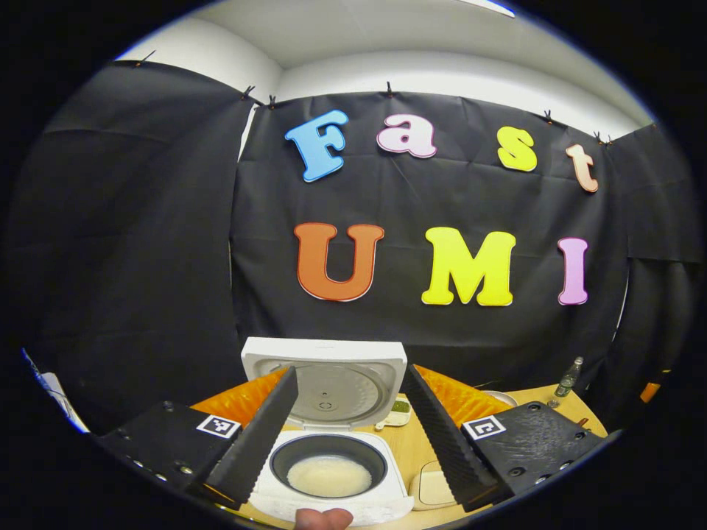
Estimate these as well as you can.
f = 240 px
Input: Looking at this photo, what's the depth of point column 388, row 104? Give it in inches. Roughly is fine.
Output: 28 inches
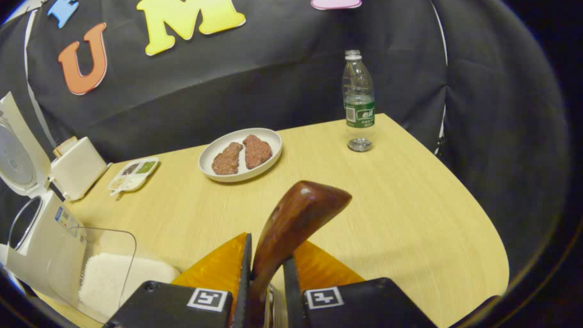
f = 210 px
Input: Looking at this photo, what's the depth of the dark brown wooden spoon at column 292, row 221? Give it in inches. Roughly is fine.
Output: 3 inches
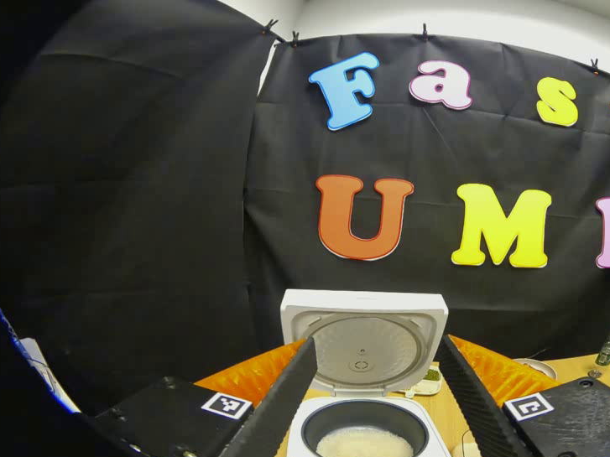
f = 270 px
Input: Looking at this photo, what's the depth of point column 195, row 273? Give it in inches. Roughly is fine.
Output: 30 inches
